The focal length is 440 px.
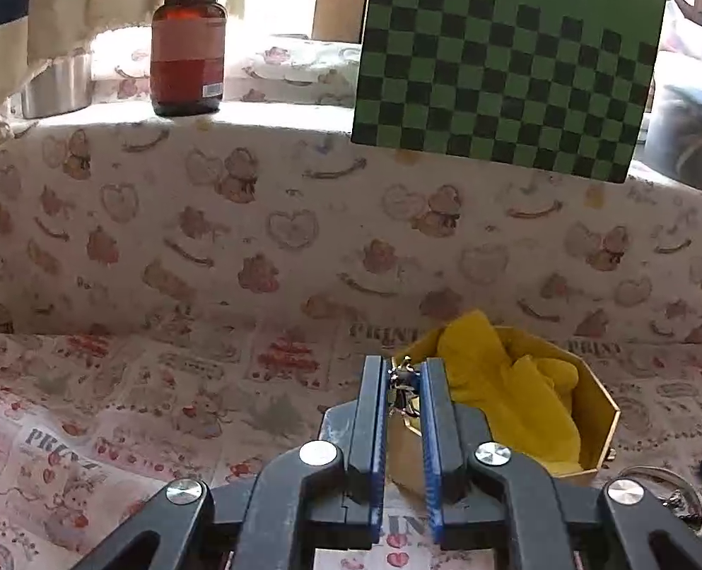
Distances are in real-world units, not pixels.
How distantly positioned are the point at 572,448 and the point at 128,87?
1.453ft

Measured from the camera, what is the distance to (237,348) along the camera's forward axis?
28.8 centimetres

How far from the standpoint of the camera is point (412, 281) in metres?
0.301

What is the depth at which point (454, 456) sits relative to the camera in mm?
80

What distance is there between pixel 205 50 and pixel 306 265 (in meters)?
0.168

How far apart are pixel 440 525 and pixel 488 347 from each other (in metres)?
0.196

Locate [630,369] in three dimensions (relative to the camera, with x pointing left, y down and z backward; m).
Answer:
(-0.220, 0.072, -0.290)

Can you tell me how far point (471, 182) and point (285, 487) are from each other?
23.2cm

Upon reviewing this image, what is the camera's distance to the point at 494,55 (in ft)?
0.651

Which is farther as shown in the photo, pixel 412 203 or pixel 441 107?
pixel 412 203

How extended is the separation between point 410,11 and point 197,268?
224 mm

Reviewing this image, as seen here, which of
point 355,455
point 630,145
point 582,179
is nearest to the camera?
point 355,455

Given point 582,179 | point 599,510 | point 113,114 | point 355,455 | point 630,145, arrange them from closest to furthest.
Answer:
point 599,510 → point 355,455 → point 630,145 → point 582,179 → point 113,114

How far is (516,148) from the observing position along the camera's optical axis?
227 millimetres

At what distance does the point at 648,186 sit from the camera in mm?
253

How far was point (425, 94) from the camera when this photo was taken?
0.214 m

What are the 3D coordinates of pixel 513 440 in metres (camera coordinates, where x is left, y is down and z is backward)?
(-0.087, 0.087, -0.216)

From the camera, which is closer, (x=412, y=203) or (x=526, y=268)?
(x=412, y=203)

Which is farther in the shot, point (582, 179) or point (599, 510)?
point (582, 179)

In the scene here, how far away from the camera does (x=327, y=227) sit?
11.21 inches

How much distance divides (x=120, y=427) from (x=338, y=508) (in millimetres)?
196

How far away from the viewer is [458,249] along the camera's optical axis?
28.7cm

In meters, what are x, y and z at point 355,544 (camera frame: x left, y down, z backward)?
(0.000, 0.049, -0.071)
